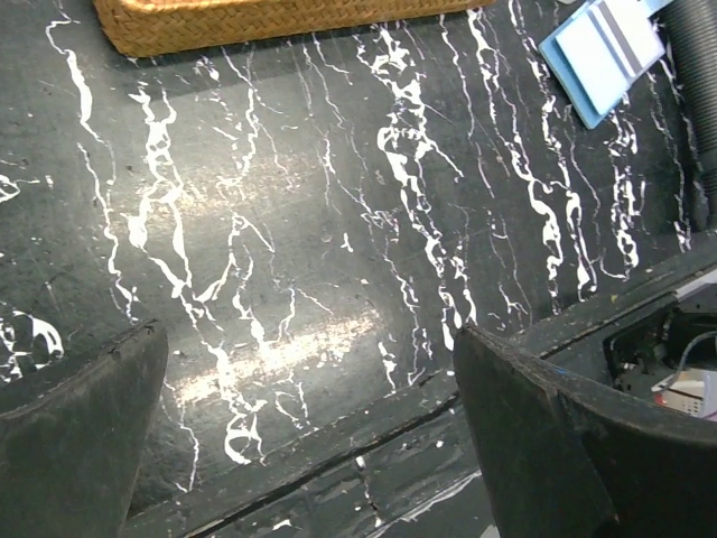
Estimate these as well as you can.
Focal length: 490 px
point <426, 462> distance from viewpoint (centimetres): 42.2
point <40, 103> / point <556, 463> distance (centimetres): 35.3
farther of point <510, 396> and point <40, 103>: point <40, 103>
